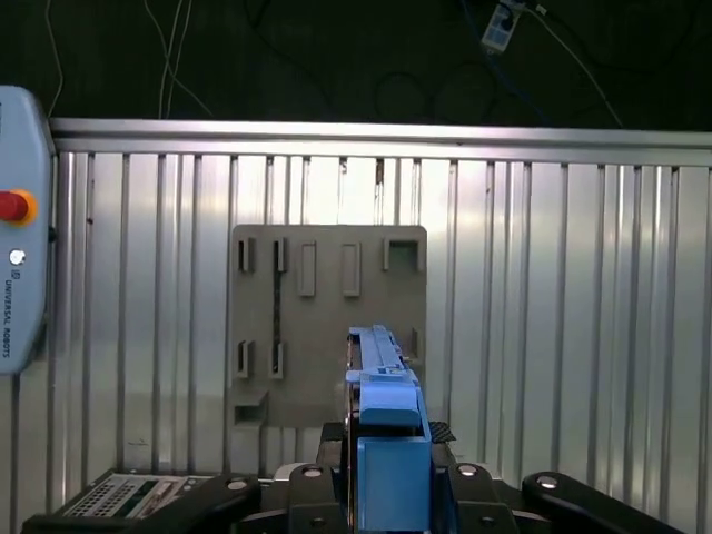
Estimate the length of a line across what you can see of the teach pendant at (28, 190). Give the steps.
Actual size ~ 28.4 cm
Edge pixels: (28, 92), (28, 366)
Size in the image = 366 - 92 = 274 px
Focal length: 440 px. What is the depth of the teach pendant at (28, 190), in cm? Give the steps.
Distance = focal length * actual size / size in the image = 440 * 28.4 / 274 = 45.6 cm
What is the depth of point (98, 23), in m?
1.345
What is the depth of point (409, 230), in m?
0.471
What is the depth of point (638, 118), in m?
1.299
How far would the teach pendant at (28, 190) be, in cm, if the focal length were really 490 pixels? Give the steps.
Distance = focal length * actual size / size in the image = 490 * 28.4 / 274 = 50.8 cm
